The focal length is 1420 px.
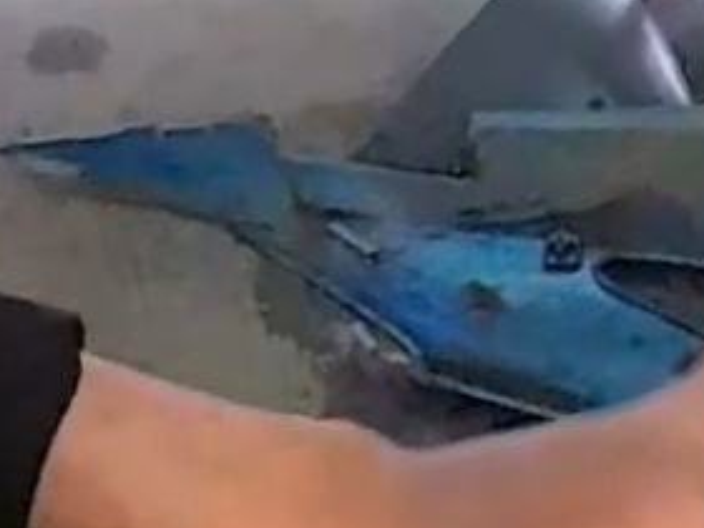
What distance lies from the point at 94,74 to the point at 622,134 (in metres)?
0.293

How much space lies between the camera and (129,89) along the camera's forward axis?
0.792 meters

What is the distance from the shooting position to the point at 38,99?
786mm

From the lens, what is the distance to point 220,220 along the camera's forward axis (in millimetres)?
745

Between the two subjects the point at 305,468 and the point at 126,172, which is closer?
the point at 305,468

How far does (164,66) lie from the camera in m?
0.800

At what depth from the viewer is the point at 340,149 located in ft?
2.503

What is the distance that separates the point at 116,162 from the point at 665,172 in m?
0.283

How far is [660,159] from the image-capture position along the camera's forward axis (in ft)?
2.411

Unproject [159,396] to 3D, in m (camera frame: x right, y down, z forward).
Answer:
(-0.048, 0.033, 0.356)

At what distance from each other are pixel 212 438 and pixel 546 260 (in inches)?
16.97

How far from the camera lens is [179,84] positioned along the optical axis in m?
0.795

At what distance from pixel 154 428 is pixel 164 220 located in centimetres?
40.5

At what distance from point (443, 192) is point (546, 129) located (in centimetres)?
6.3

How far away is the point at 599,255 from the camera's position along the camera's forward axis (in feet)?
2.455

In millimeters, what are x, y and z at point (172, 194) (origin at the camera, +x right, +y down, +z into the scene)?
(-94, -36, 743)

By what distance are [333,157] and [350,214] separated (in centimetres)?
3.2

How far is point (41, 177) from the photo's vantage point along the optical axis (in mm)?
748

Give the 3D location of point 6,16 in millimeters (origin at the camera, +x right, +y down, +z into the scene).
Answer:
(-200, -143, 821)
